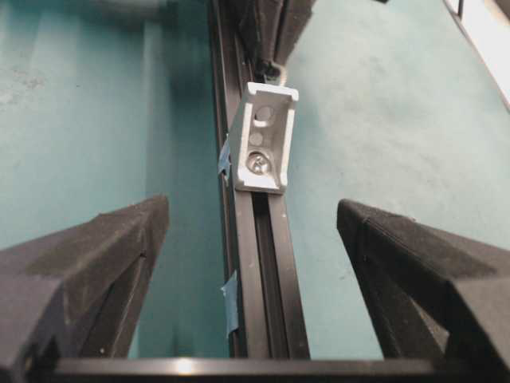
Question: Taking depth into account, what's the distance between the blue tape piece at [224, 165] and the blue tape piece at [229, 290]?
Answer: 52 mm

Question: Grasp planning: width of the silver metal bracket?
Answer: 24 mm

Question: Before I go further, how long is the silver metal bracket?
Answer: 38 mm

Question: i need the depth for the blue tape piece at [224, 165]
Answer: 199 mm

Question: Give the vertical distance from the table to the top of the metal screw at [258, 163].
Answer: 40 mm

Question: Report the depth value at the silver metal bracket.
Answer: 193 mm

